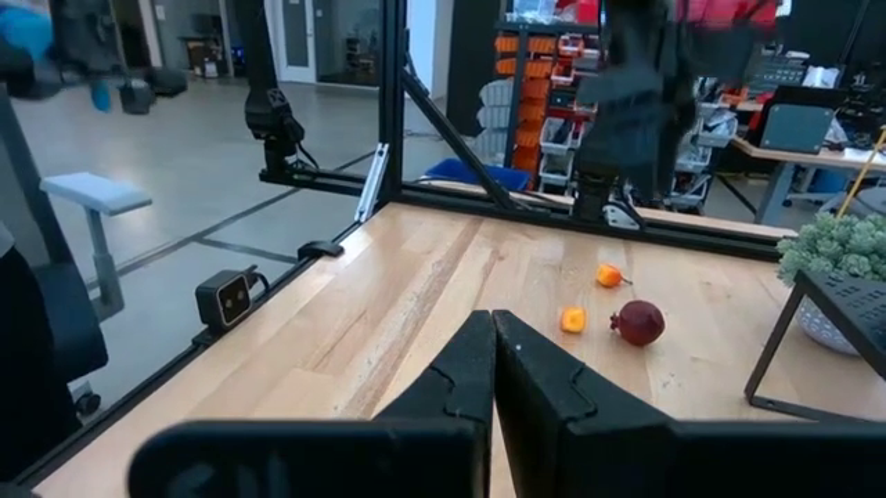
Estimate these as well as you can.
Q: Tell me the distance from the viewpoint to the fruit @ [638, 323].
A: Somewhere near 47.5cm.
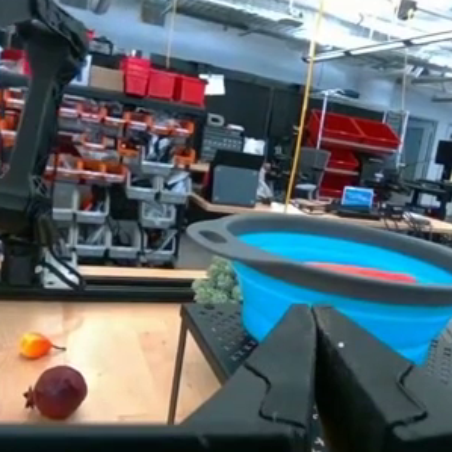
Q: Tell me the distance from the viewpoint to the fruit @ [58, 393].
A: Somewhere near 45.1cm.
